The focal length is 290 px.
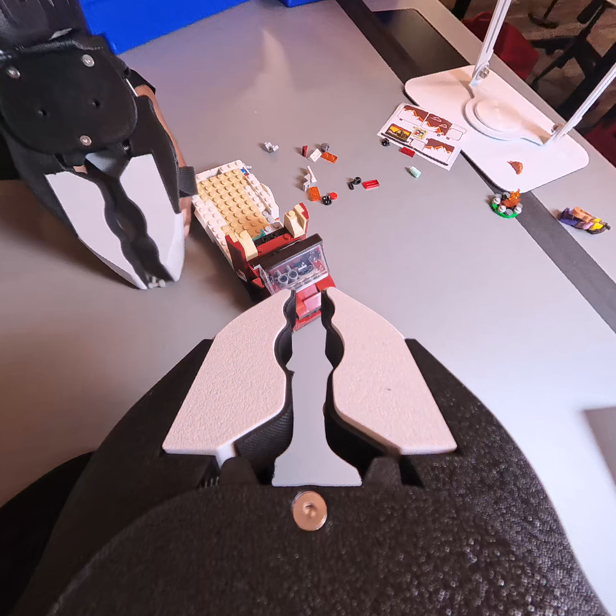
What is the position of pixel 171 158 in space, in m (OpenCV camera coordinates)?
(-0.094, -0.103, 0.200)

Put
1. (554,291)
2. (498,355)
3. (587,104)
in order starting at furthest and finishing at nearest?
1. (587,104)
2. (554,291)
3. (498,355)

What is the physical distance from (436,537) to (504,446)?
2.9 centimetres

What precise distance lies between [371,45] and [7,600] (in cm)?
66.6

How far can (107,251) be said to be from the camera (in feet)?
0.70

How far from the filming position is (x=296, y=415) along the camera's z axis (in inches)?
8.32

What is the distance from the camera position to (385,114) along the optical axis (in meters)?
0.37

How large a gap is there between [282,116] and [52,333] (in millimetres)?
328

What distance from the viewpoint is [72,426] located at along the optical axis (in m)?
0.20

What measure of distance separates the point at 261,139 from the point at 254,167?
47 millimetres

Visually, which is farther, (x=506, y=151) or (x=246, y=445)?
(x=506, y=151)

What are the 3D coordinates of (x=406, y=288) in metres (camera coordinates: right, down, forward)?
(0.092, -0.017, 0.266)

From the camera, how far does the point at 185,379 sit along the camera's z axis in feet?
0.26

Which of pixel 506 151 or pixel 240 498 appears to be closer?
pixel 240 498

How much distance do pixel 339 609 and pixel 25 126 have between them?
0.27 m

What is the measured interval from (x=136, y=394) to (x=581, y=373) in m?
0.36

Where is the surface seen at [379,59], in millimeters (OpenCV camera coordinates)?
(106, -364, 424)

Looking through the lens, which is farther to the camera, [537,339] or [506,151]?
[506,151]

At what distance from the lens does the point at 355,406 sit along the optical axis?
0.238 feet

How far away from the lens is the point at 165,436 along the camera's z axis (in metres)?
0.07

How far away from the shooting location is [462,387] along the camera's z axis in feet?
0.25

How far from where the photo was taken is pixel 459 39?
47.3 cm

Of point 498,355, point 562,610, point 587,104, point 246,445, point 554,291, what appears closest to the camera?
point 562,610
